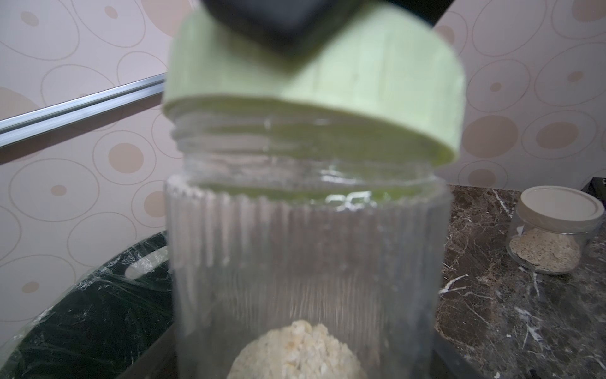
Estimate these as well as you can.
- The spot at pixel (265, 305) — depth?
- 6.1 cm
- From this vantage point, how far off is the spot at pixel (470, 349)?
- 29.7 cm
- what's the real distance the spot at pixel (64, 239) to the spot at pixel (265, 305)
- 53.4 cm
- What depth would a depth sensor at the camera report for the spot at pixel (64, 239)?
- 38.6 cm
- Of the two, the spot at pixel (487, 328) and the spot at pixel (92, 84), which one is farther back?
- the spot at pixel (92, 84)
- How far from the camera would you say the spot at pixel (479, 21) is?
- 44.0 cm
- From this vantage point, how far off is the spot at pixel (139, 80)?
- 41.4 cm
